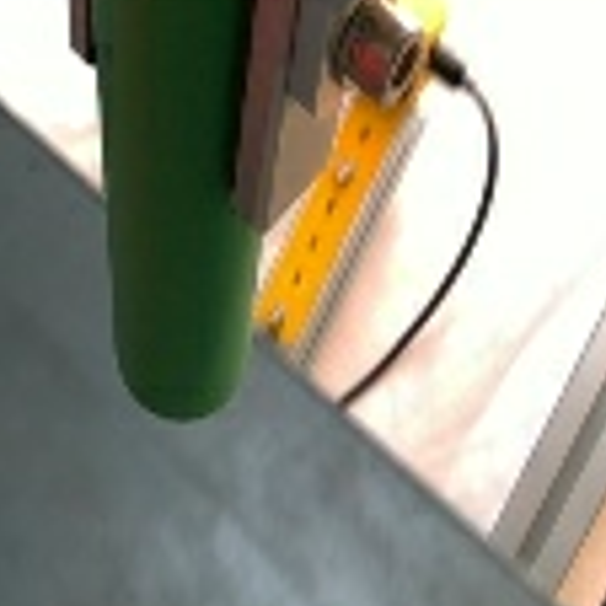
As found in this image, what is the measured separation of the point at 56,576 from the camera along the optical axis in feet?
1.284

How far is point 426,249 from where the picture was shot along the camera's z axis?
1.843 feet

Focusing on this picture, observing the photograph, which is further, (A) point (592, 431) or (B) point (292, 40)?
(A) point (592, 431)

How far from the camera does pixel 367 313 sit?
571 millimetres

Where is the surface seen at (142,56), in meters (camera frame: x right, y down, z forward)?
(-0.023, -0.027, 0.120)

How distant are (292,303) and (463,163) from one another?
0.128 metres

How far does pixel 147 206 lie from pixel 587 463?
0.388 metres

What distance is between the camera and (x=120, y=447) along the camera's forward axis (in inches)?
17.02

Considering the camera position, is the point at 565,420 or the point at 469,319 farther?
the point at 469,319

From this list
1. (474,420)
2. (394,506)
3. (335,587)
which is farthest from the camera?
(474,420)

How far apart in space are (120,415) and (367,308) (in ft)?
0.635

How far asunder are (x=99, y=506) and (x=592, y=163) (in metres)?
0.322

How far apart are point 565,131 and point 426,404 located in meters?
0.148

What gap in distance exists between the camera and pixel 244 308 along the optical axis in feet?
0.561

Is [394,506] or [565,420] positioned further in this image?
[565,420]

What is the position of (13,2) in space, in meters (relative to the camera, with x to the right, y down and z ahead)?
(-0.234, -0.184, 0.651)

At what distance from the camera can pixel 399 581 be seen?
422 millimetres

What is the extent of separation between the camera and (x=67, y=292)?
1.565 ft

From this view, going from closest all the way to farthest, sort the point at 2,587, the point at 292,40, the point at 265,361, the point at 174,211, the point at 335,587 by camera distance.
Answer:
the point at 292,40 < the point at 174,211 < the point at 2,587 < the point at 335,587 < the point at 265,361

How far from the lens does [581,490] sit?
479 mm

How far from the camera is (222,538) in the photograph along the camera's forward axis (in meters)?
0.417

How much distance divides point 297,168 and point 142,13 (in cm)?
3.2

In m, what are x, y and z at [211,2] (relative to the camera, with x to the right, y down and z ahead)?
(-0.012, -0.031, 0.114)
